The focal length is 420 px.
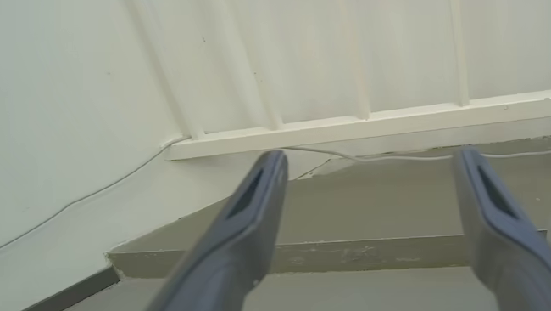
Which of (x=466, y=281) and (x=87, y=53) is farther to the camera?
(x=87, y=53)

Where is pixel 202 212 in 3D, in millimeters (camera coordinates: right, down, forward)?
(-169, 135, 1057)

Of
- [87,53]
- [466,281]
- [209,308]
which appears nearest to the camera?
[209,308]

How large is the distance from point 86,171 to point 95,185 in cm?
3.7

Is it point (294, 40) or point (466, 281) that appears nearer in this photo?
point (466, 281)

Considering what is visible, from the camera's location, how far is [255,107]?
1.038 metres

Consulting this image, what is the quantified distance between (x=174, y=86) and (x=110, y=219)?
12.90 inches

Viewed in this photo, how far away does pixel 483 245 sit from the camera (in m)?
0.079

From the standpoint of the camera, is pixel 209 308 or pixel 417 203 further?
pixel 417 203

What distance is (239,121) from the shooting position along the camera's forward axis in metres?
1.043

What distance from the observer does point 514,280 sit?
6.8 cm

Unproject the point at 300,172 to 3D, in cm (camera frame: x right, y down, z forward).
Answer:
(6.9, 4.5, 108.3)

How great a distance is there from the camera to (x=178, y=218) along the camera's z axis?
1.057m

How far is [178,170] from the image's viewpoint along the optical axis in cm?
101.7

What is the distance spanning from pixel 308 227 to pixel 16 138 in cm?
58.0

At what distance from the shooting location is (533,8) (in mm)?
775

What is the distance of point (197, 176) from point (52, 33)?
1.360 feet

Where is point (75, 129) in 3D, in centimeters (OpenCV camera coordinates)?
(-39.0, -5.4, 90.3)

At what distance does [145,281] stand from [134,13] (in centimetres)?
57.8

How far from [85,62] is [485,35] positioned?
83.6 cm

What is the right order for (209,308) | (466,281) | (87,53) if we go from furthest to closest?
1. (87,53)
2. (466,281)
3. (209,308)

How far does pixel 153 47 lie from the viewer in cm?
89.0

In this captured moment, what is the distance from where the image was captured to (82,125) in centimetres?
90.5
